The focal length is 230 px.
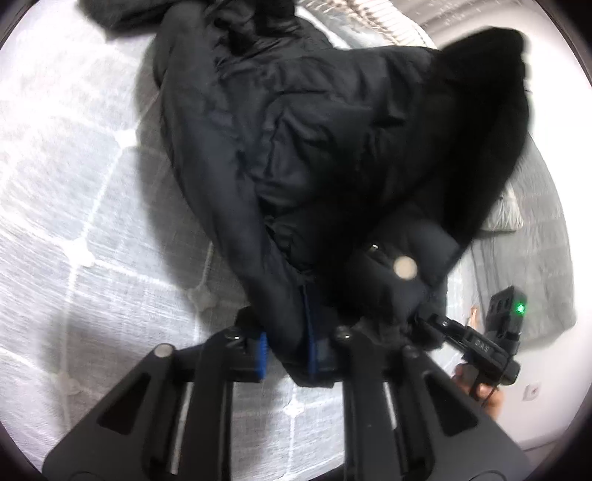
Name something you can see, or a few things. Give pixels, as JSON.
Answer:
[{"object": "striped duvet", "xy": [389, 18]}, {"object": "bed", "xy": [74, 221]}]

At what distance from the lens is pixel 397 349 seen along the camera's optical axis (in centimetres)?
6.4

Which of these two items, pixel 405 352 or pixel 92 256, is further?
pixel 92 256

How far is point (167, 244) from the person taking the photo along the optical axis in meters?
0.111

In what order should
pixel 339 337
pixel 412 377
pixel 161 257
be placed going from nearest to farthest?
pixel 412 377 < pixel 339 337 < pixel 161 257

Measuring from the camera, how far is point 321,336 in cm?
7.3

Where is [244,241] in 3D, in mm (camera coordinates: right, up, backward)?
(-15, -2, -79)

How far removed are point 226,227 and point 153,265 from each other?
0.190ft

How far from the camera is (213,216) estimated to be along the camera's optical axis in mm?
78

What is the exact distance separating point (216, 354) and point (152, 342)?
0.194 ft

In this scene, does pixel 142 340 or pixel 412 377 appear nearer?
pixel 412 377

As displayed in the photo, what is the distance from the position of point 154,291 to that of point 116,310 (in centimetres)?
2.4

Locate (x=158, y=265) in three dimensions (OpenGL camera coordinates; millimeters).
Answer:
(-67, -16, -105)

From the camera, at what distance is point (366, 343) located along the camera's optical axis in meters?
0.067

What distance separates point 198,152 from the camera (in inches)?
2.89

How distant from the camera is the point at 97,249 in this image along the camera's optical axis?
84 millimetres

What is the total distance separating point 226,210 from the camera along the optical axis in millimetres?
77

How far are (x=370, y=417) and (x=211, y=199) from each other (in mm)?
82
